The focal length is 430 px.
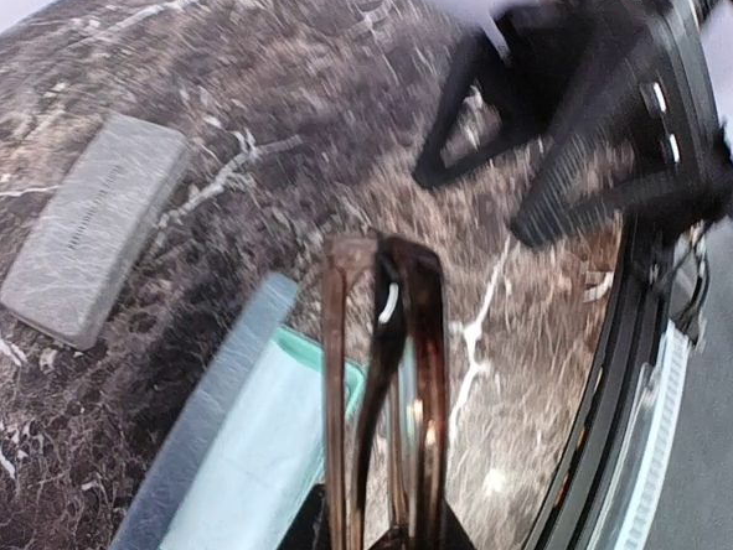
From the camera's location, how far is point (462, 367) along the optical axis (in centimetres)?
28.9

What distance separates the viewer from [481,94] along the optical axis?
0.610ft

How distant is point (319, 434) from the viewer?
0.786ft

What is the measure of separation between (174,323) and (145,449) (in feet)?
0.262

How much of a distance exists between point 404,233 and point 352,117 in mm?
124

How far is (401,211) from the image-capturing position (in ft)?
1.094

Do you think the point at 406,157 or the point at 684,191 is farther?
the point at 406,157

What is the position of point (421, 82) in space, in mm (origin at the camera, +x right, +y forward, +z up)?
(58, 418, 204)

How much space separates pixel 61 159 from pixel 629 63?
36.2 cm

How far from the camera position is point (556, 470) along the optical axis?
0.273 m

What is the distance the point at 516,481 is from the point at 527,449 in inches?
1.00

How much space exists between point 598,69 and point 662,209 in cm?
39.4

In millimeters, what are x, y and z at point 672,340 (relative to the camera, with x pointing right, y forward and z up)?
(321, 363, -68)

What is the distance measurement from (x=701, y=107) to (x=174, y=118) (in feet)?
1.153

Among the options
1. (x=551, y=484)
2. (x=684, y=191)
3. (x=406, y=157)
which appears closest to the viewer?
(x=684, y=191)

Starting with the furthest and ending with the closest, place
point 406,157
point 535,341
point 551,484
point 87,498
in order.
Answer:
point 406,157, point 535,341, point 551,484, point 87,498

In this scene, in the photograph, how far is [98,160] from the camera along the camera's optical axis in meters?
0.241

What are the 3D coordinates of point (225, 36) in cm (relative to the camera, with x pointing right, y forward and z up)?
(-14.5, 37.4, 24.5)

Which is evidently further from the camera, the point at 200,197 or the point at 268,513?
the point at 200,197

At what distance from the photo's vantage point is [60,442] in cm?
19.4

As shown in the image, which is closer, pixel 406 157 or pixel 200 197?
pixel 200 197

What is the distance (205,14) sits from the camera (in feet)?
1.262

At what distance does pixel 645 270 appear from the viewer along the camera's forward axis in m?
0.385
